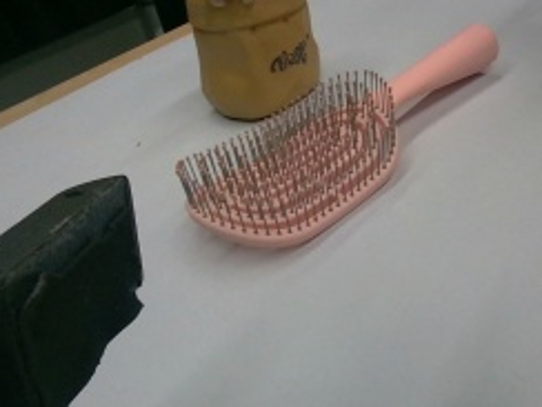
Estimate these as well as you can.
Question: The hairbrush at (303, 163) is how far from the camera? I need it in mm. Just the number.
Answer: 243

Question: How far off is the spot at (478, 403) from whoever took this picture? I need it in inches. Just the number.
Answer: 5.6

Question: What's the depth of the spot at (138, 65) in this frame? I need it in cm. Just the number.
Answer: 46.9

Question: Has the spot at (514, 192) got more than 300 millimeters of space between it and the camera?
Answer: no

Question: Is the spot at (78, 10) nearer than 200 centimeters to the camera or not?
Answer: yes

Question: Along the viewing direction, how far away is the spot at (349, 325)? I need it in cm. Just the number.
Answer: 17.8

